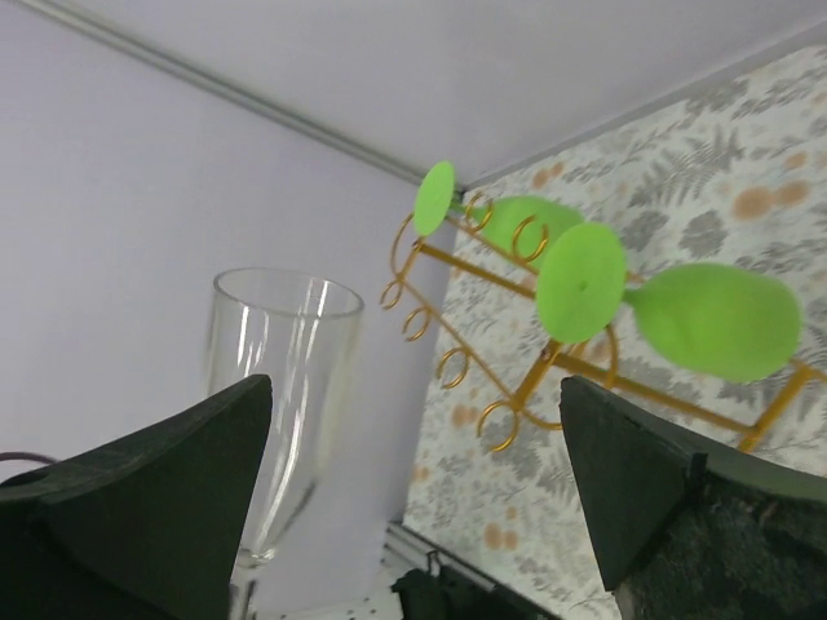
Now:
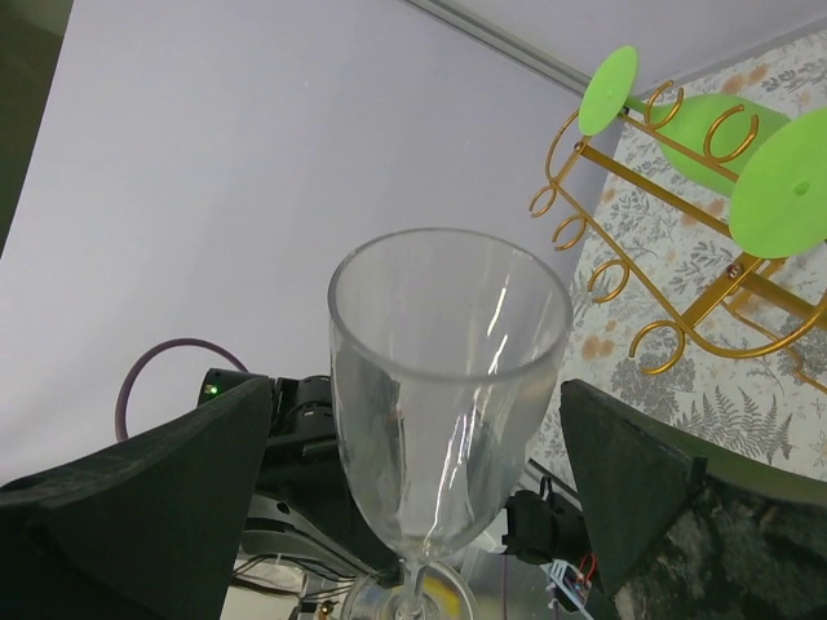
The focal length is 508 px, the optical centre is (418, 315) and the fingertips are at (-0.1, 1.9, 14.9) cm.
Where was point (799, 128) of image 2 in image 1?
[576, 234]
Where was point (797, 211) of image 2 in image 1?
[582, 303]
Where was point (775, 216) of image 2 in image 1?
[568, 308]
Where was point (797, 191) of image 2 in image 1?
[580, 288]
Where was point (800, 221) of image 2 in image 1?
[584, 312]
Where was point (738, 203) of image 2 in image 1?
[541, 296]
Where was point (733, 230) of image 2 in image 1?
[541, 319]
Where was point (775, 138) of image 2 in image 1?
[560, 243]
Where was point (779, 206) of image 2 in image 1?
[569, 299]
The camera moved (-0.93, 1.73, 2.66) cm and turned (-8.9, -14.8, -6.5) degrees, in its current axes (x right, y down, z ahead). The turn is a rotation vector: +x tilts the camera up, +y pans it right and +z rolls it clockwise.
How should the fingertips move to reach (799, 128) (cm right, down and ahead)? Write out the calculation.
In image 1: (576, 234)
Lens distortion: too large to triangulate
Depth by eye ~ 25.0 cm
Right of the camera ~ 19.1 cm
Down from the camera ~ -9.4 cm
Offset = (right, down, depth) - fingertips = (19.1, -9.4, 25.0) - (-0.1, 1.9, 14.9) = (19.2, -11.3, 10.1) cm
If I closed now, would that point be between the fingertips? no
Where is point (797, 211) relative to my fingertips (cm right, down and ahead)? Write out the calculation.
In image 1: (582, 303)
Lens distortion: too large to triangulate
Depth by eye ~ 24.0 cm
Right of the camera ~ 18.2 cm
Down from the camera ~ -5.0 cm
Offset = (right, down, depth) - fingertips = (18.2, -5.0, 24.0) - (-0.1, 1.9, 14.9) = (18.3, -6.9, 9.1) cm
If I closed now, would that point be between the fingertips? no
